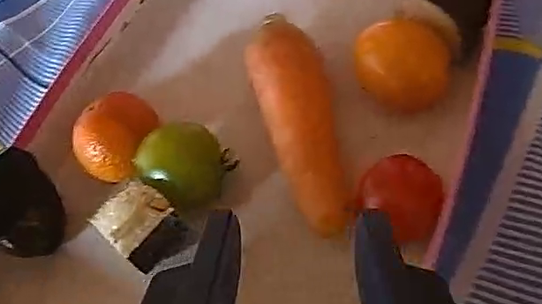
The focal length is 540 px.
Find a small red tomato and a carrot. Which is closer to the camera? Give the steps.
Small red tomato: pixel (398, 186), depth ≈ 16.7 cm
Carrot: pixel (281, 58), depth ≈ 21.3 cm
Comparison: 16.7 < 21.3
Answer: small red tomato
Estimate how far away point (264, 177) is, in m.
0.210
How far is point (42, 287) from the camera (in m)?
0.204
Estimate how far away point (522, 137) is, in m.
0.191
